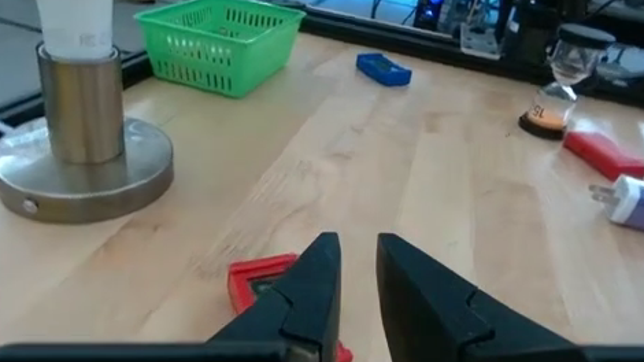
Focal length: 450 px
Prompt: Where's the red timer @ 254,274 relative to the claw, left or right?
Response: The answer is left.

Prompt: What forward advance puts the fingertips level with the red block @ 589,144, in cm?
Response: Still 27.5 cm.

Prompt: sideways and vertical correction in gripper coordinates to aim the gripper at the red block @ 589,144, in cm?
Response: Move the gripper 23.0 cm right and 5.4 cm down.

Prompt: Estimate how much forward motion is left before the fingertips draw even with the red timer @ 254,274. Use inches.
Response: 3.1 in.

